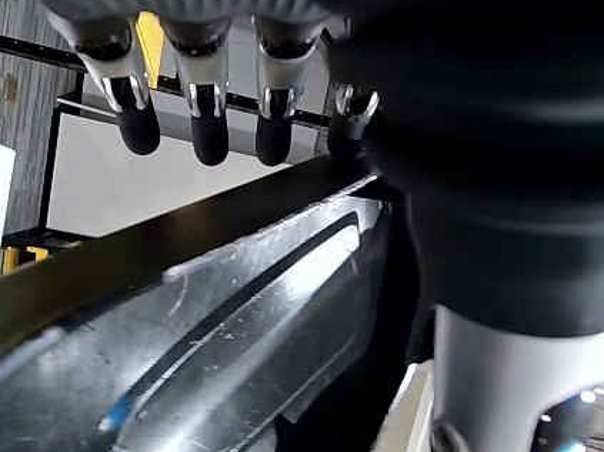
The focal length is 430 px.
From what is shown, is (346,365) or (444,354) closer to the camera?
(444,354)

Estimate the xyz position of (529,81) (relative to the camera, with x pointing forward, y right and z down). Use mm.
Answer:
(37, 18, -11)

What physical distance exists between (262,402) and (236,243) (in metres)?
0.033

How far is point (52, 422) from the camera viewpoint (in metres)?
0.075

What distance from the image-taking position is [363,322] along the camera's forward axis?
112mm

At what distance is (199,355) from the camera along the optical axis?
0.275ft

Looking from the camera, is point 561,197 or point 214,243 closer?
point 561,197

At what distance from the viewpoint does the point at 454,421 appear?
0.208ft

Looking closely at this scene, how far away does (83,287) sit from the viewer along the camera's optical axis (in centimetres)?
6.7

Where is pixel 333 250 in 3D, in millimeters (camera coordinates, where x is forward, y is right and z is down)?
(108, 8, 6)

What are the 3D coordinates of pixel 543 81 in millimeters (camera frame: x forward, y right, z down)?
(36, 19, -11)

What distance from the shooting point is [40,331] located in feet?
0.211

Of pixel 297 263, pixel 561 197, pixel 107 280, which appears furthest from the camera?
pixel 297 263

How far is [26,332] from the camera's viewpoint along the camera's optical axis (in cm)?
6.4

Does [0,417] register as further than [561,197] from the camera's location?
Yes

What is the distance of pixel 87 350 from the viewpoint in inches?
2.75

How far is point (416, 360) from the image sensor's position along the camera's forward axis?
0.103 metres

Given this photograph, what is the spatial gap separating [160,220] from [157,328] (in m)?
0.023

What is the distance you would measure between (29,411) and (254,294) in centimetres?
4.7

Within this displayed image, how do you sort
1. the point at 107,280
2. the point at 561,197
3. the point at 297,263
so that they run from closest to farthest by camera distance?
the point at 561,197 < the point at 107,280 < the point at 297,263

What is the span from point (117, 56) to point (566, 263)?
4.05 inches
